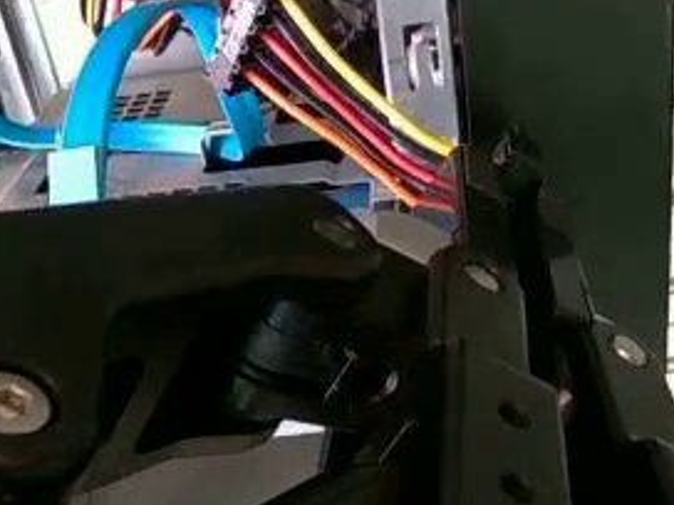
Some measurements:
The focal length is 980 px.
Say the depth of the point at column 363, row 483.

around 8.7 cm

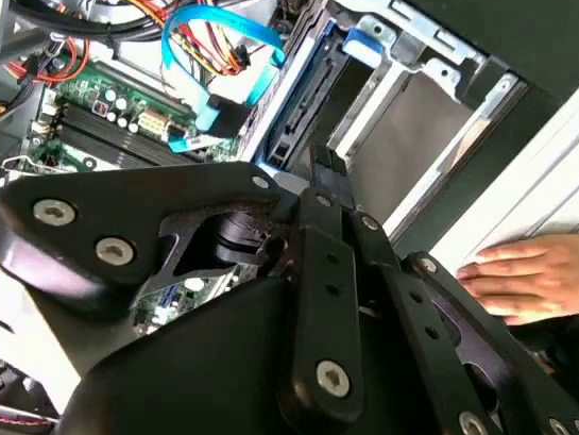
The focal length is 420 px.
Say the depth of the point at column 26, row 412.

around 32.9 cm

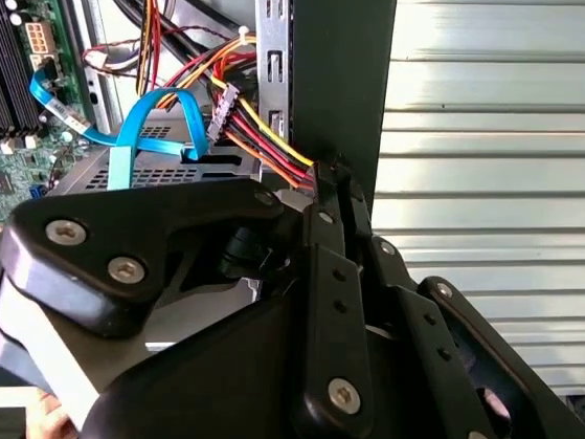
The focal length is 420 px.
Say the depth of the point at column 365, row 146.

around 16.6 cm

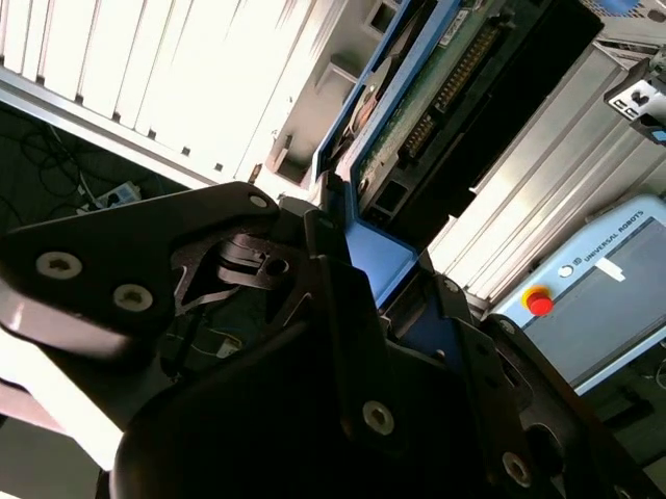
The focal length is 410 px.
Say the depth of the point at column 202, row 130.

around 44.8 cm

